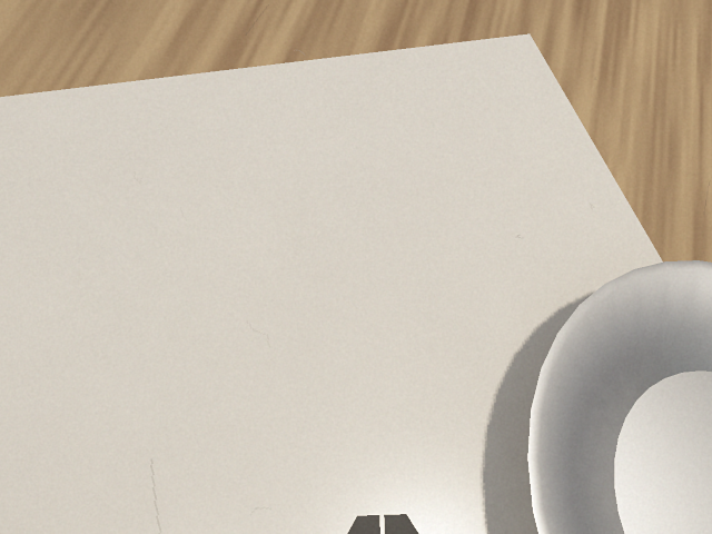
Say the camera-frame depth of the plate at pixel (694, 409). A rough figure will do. Approx. 21 cm
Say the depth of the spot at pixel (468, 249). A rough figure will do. Approx. 22 cm
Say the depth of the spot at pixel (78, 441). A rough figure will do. Approx. 17 cm
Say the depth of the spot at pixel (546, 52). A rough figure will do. Approx. 27 cm
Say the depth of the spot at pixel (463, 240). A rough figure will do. Approx. 22 cm
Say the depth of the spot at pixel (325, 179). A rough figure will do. Approx. 22 cm
